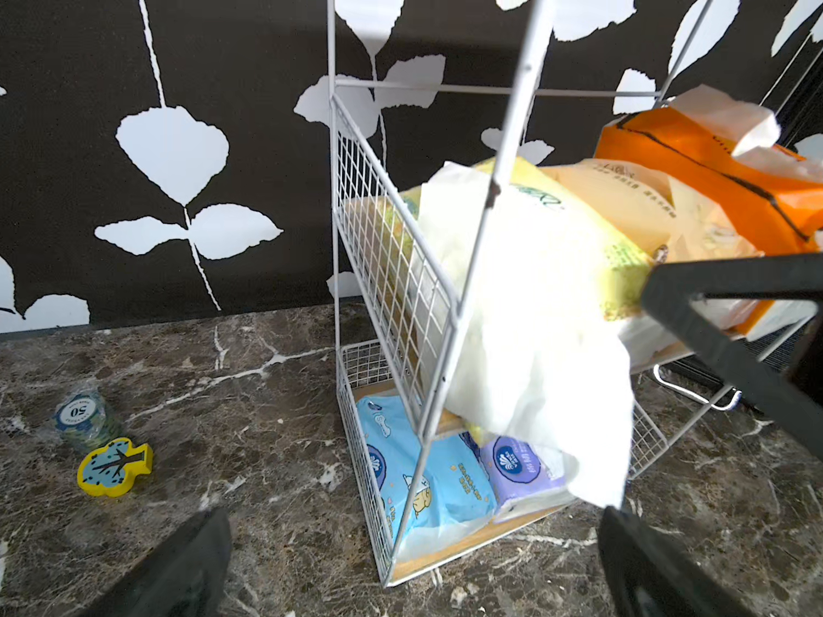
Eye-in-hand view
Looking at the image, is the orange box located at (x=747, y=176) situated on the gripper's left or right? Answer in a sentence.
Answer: Horizontally, the orange box located at (x=747, y=176) is offset from the gripper to the right.
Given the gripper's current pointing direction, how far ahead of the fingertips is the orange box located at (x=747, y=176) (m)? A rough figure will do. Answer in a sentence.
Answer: Projected onto the approach axis, the distance from the fingertips to the orange box located at (x=747, y=176) comes to 0.16 meters.
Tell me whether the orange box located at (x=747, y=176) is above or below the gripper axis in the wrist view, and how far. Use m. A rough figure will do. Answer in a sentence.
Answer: Viewed through the wrist-mounted camera, the orange box located at (x=747, y=176) is displaced vertically from the gripper's boresight by 0.06 meters up.
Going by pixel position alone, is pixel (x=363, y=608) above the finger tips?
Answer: No.
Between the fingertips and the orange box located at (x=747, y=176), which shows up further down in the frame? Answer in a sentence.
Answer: The fingertips are further down in the frame.
